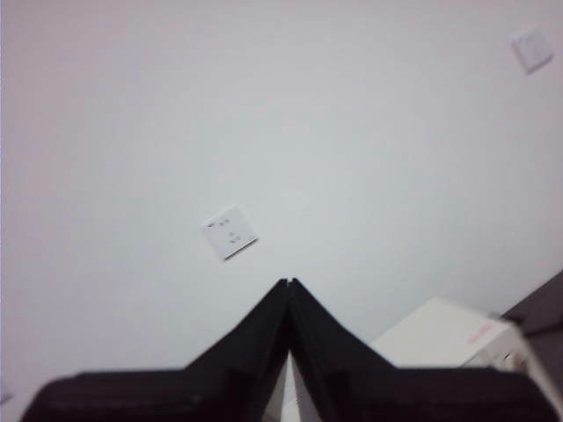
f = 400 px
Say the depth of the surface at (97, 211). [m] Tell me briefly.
The surface at (97, 211) lies at roughly 0.835 m from the camera.
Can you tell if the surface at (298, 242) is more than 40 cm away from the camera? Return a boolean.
true
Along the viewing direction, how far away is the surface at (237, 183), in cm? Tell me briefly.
Along the camera's viewing axis, the surface at (237, 183) is 87.3 cm out.
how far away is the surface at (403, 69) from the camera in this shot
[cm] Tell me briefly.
From the lens, the surface at (403, 69) is about 92.4 cm away.
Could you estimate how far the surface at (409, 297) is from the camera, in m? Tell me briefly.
From the viewpoint of this photo, the surface at (409, 297) is 0.936 m away.
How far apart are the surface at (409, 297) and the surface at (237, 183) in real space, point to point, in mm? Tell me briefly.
From the surface at (409, 297) to the surface at (237, 183) it is 478 mm.
